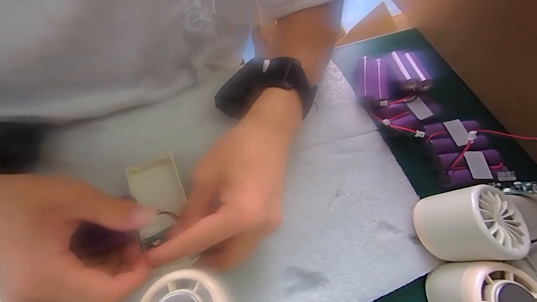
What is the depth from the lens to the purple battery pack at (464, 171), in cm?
23.5
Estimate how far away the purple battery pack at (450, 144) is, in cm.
25.2
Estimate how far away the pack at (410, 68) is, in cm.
28.5
